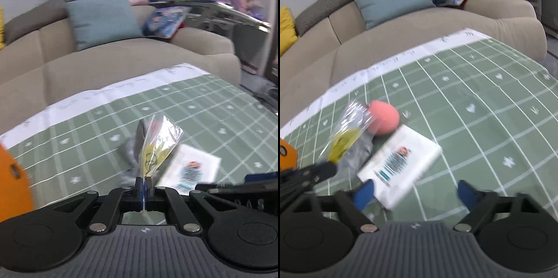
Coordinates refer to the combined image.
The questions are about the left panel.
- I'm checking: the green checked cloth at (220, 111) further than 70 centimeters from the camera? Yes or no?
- no
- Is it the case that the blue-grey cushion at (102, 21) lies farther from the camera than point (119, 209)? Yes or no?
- yes
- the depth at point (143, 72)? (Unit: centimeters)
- approximately 49.4 centimeters
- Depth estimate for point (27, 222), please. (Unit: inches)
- approximately 2.0 inches
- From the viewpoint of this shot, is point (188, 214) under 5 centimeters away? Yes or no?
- no
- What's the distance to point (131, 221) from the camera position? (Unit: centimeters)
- approximately 18.2 centimeters
